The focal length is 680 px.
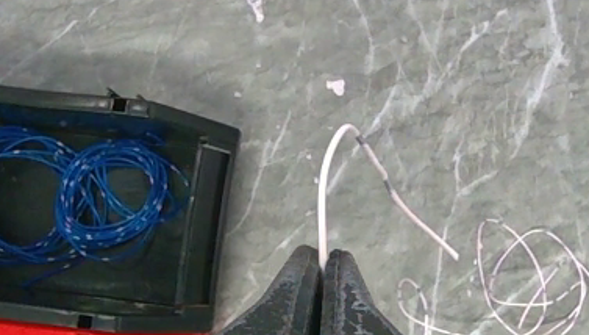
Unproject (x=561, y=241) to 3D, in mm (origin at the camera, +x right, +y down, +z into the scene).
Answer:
(171, 47, 416)

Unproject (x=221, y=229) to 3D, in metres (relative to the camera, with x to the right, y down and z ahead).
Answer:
(-0.042, 0.036, 0.397)

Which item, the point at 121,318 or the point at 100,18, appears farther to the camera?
the point at 100,18

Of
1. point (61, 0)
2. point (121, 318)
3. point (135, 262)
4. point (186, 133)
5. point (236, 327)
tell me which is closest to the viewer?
point (236, 327)

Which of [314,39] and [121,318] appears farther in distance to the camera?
[314,39]

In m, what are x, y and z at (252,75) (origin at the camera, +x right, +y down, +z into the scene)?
(-0.026, -0.059, 0.441)

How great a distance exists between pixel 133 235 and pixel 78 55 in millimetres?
124

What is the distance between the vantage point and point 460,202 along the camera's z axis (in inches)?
16.65

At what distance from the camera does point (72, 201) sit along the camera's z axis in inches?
16.52

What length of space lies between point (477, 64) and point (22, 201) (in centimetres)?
30.1

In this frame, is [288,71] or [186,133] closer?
[186,133]

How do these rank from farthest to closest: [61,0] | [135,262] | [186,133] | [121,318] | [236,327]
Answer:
[61,0]
[135,262]
[186,133]
[121,318]
[236,327]

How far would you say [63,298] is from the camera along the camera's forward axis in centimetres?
42.2

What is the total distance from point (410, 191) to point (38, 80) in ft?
0.817

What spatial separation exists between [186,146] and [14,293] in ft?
0.449

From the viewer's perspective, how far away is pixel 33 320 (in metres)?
0.349

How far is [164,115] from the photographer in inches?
14.48

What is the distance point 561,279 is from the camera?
413 millimetres

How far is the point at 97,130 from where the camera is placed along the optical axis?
1.338 ft

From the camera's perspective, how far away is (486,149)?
16.78 inches

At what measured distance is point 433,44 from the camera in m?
0.437

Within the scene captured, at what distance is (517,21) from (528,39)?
0.57 inches

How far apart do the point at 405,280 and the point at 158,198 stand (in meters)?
0.161
